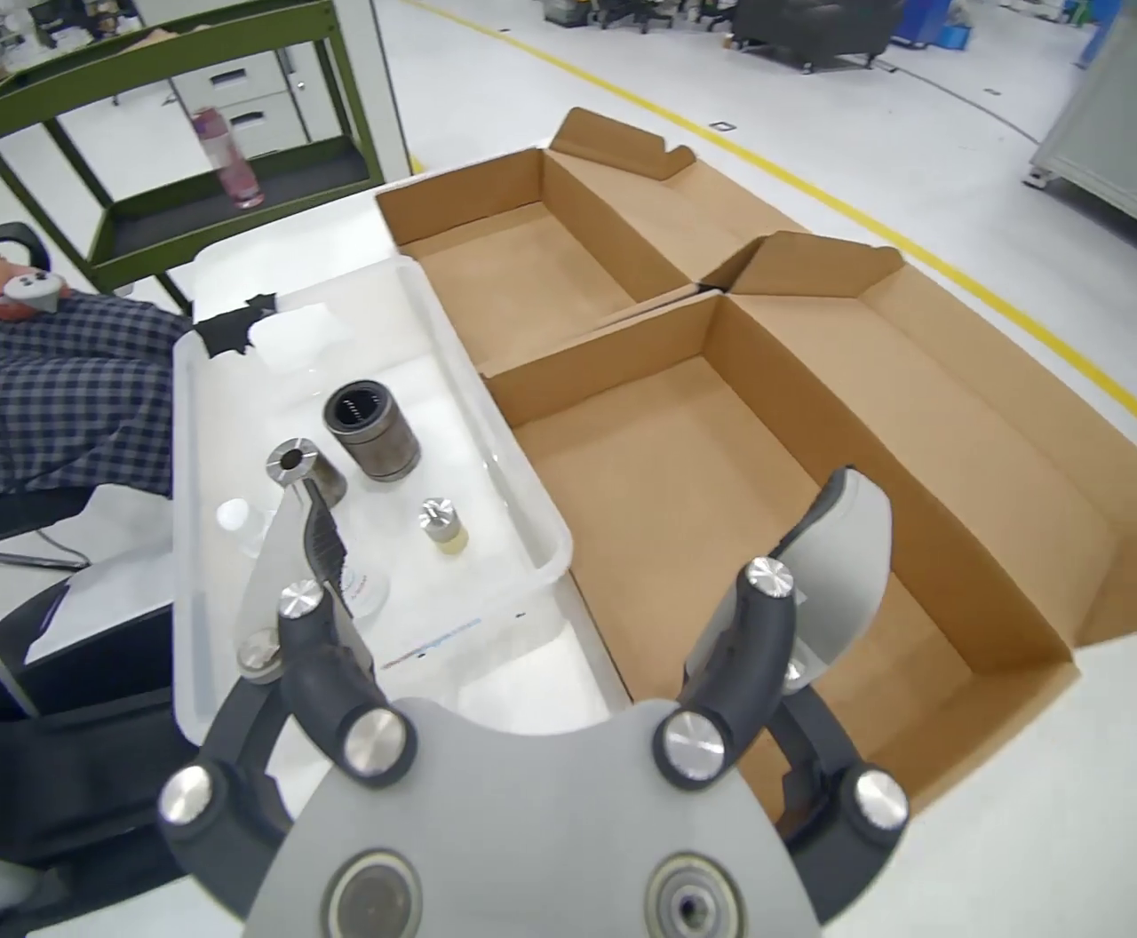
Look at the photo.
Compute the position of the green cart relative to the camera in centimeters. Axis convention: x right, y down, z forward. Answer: (-66.5, -67.2, 65.3)
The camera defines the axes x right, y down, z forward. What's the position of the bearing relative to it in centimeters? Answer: (-13.4, -1.5, 30.0)
